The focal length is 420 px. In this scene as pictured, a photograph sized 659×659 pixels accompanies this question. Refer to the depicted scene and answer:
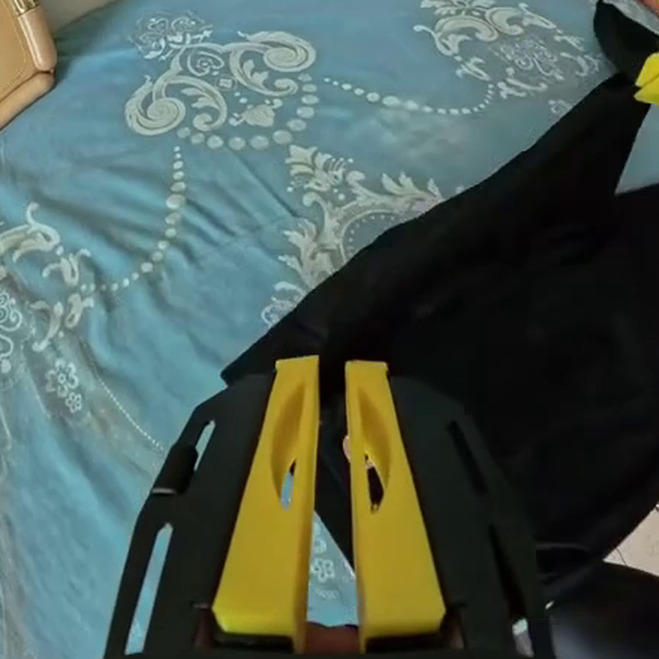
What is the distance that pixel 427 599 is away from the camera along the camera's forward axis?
5.9 cm

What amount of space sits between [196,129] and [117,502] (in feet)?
1.247

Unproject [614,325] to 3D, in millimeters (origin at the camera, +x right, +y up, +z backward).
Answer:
(264, 10, -340)

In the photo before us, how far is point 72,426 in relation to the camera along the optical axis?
0.325 m

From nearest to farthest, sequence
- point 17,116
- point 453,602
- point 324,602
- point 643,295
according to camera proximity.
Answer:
point 453,602 < point 324,602 < point 643,295 < point 17,116

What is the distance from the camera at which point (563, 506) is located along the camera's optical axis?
0.292 meters

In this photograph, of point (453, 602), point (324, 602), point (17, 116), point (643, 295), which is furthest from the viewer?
point (17, 116)

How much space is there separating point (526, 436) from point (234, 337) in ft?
0.837

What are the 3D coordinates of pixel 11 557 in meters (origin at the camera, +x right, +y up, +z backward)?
(-0.297, -0.202, -0.284)

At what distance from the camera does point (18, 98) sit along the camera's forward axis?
0.426 metres

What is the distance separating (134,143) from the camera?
41.8cm

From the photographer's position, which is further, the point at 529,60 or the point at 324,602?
the point at 529,60

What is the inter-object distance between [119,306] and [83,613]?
0.916ft

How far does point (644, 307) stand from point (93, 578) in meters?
0.567

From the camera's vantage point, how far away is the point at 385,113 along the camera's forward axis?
42.9cm

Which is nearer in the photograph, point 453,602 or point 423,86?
point 453,602

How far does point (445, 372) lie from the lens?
32.9 cm

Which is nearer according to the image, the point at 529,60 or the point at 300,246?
the point at 300,246

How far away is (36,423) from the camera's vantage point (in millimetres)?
325

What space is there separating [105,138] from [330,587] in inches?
20.14

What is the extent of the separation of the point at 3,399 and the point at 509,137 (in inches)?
23.21

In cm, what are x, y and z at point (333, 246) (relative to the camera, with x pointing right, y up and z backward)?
(0.3, 7.5, -37.9)

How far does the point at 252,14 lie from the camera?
483 mm
